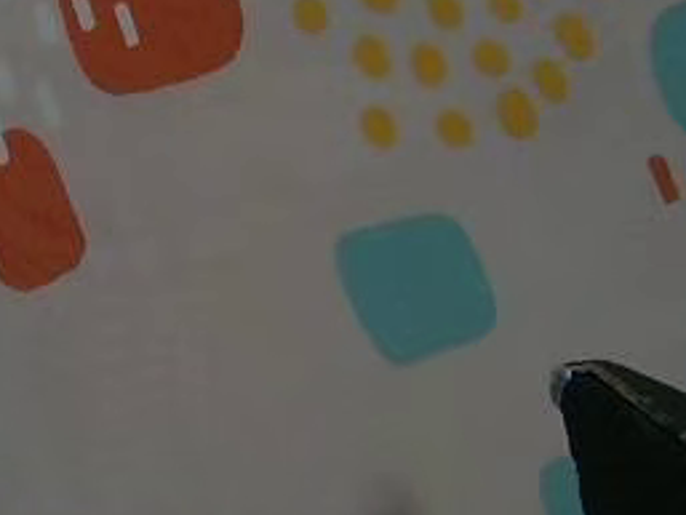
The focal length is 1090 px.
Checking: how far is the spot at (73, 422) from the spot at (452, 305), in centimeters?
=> 7.2 cm
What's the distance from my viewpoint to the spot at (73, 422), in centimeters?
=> 19.4 cm
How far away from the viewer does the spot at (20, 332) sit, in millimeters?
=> 196 mm
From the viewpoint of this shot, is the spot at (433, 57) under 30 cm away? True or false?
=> true
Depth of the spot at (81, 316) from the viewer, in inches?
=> 7.7 in
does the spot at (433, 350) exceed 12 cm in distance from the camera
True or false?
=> true
